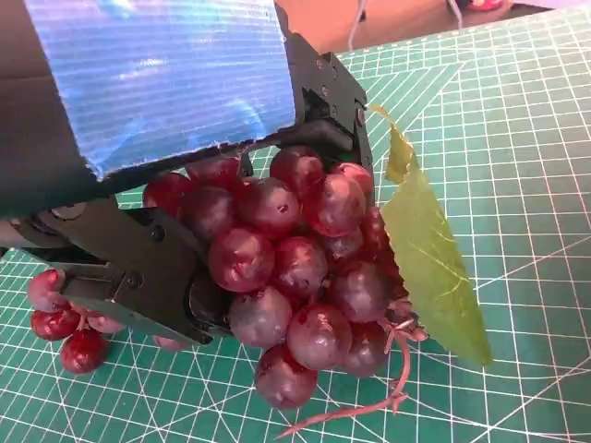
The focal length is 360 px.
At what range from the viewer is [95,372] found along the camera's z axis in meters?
0.149

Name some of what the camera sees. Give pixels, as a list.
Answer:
- green leaf [429, 268]

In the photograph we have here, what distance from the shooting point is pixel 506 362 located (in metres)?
0.104

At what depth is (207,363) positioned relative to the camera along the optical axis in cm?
13.6

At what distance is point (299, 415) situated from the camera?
0.372 ft

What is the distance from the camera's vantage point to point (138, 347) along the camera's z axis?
0.493 feet

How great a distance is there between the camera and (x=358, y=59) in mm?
239

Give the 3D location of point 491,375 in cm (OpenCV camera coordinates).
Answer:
(5.7, 4.3, 10.3)

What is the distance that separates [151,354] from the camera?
0.478ft

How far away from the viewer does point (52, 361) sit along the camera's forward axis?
0.160 meters
